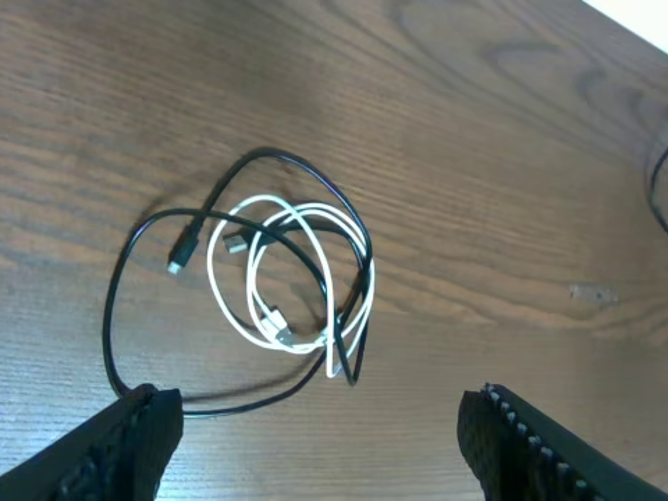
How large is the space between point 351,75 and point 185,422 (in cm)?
27.9

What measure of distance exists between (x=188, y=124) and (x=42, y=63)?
8.7 cm

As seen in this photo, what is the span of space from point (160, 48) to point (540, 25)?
1.219 feet

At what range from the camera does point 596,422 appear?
491mm

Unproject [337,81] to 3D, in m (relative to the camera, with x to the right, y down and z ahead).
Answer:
(0.003, -0.130, 0.346)

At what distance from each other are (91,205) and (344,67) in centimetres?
20.8

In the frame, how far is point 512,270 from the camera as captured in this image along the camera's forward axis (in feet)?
1.420

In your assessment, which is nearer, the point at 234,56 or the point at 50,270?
the point at 50,270

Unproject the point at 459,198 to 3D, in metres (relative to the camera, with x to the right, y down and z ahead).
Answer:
(0.111, -0.046, 0.403)

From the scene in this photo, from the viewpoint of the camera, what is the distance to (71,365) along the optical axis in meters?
0.263

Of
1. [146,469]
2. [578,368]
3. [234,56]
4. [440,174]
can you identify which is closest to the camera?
[146,469]

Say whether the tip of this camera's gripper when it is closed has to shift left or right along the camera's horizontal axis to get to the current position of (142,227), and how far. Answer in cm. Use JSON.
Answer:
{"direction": "left", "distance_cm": 11.7}

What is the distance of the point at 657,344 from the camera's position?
0.547m

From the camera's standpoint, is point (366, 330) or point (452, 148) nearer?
point (366, 330)

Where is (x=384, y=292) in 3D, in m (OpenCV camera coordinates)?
(0.041, 0.034, 0.365)

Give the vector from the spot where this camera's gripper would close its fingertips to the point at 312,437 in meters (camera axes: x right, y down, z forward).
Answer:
(-0.013, 0.105, 0.240)

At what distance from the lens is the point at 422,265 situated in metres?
0.383

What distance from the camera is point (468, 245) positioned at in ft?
1.335

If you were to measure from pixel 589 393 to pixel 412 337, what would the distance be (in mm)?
247

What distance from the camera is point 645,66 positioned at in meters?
0.538

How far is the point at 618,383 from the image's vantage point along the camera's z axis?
509 millimetres

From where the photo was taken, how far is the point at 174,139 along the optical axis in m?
0.291

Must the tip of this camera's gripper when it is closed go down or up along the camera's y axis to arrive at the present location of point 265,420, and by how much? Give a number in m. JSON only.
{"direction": "down", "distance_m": 0.087}

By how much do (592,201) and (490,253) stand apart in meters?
0.161

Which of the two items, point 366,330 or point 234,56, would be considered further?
point 366,330

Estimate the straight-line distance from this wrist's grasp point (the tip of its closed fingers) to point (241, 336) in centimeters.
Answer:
22.6

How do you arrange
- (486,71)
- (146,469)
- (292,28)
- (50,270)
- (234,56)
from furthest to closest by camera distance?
(486,71) → (292,28) → (234,56) → (50,270) → (146,469)
